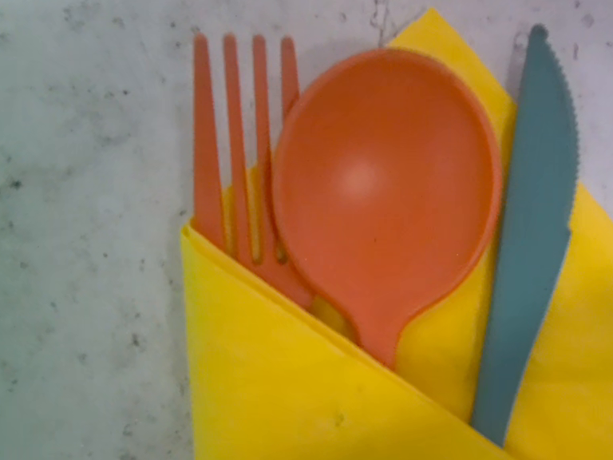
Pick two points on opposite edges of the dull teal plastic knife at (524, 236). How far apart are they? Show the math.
Physical size ≈ 1.4 cm
Opposite edges: (499, 232), (569, 243)
Apparent size = √((569 - 499)² + (243 - 232)²) = 71 px
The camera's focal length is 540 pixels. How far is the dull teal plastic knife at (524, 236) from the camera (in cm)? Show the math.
Depth = focal length × physical size / apparent size = 540 × 1.4 / 71 = 10.6 cm
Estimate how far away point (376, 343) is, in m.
0.099
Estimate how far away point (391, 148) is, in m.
0.098
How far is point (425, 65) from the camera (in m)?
0.095
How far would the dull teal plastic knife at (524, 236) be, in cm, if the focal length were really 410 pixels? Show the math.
Depth = focal length × physical size / apparent size = 410 × 1.4 / 71 = 8.1 cm
